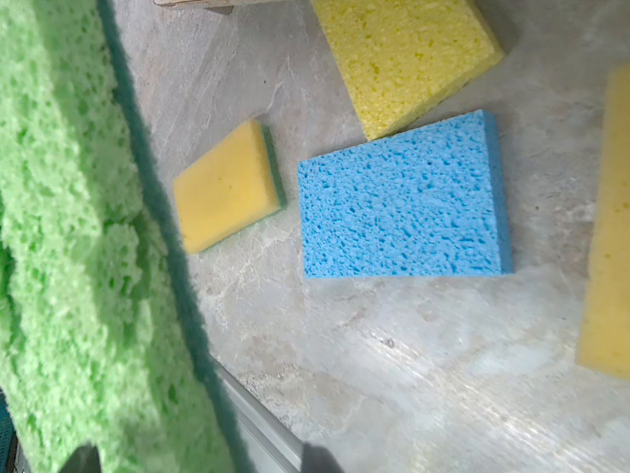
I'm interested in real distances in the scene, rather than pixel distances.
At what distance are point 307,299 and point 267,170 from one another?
0.312ft

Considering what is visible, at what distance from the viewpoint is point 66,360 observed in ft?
0.308

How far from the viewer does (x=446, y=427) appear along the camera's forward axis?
0.921 ft

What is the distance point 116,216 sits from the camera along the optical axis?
8.3 centimetres

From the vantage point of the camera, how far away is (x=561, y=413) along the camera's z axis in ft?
0.815

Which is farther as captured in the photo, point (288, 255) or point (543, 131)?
point (288, 255)

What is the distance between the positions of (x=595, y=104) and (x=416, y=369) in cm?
15.3

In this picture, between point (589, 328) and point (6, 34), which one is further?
point (589, 328)

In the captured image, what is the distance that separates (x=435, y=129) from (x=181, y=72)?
0.952 feet

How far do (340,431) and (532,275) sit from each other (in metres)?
0.154

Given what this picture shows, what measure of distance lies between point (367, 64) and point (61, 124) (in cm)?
24.2

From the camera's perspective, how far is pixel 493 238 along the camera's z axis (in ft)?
0.821

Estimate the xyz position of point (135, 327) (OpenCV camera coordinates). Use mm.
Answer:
(-36, 17, 87)

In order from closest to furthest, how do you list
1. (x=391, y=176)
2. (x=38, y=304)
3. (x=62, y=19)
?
1. (x=62, y=19)
2. (x=38, y=304)
3. (x=391, y=176)

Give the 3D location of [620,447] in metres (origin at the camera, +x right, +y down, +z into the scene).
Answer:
(0.125, 0.083, 0.236)

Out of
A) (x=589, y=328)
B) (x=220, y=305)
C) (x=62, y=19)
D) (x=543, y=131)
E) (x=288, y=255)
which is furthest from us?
(x=220, y=305)

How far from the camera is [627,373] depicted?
218 millimetres

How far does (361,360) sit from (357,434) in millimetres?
45

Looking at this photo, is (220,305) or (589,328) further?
(220,305)

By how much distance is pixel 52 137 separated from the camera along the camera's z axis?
7.9 cm

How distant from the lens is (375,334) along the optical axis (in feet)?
1.006

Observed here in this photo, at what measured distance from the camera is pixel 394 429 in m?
0.300

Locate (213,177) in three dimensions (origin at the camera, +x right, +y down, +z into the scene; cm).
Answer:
(-8.9, -4.7, 38.0)
